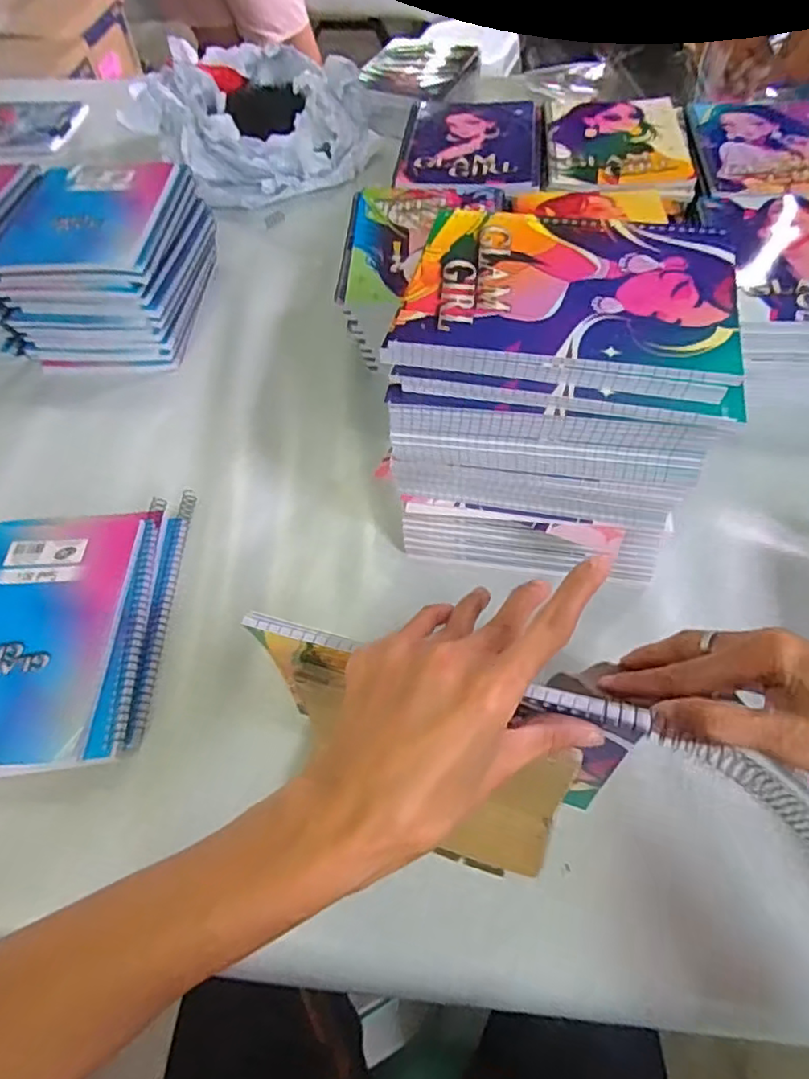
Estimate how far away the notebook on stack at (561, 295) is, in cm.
38.7
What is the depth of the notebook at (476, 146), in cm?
70.8
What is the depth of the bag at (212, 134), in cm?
87.9
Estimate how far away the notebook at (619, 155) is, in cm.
68.7
